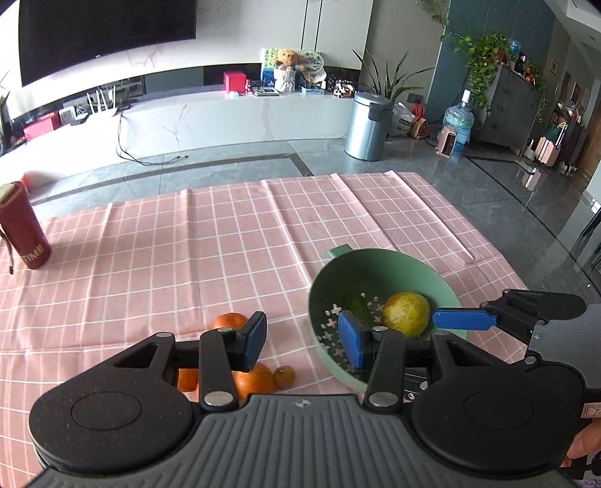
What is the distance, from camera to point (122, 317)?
327 millimetres

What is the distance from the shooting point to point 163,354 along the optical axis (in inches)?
3.03

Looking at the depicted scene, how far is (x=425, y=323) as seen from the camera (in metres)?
0.325

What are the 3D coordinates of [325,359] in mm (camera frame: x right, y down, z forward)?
(24, 111, 272)

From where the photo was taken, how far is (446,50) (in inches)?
68.50

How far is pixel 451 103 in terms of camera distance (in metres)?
2.171

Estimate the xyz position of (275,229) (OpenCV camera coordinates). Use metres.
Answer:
(-0.046, -0.037, 0.489)

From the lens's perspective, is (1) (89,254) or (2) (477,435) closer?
(2) (477,435)

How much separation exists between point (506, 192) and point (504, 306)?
7.238 ft

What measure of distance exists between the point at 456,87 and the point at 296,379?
2870 millimetres

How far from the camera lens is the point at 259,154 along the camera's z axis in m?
1.558

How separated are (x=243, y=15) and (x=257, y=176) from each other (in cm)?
108.0

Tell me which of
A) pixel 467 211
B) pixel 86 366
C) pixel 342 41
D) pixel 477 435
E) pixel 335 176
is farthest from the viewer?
pixel 342 41

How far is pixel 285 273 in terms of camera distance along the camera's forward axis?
0.422 metres

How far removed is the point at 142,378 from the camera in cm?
6.1

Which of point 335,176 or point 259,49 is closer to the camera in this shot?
point 335,176

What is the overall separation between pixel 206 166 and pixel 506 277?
1444 mm

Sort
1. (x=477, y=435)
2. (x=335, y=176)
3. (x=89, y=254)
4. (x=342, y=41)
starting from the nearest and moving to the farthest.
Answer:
(x=477, y=435) < (x=89, y=254) < (x=335, y=176) < (x=342, y=41)

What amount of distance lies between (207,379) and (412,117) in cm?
239.9

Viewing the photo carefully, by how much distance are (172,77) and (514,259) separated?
7.544ft

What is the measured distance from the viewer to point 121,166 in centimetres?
137.3

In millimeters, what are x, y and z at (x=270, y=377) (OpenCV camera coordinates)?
(-33, 134, 276)

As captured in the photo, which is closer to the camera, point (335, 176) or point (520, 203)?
point (335, 176)
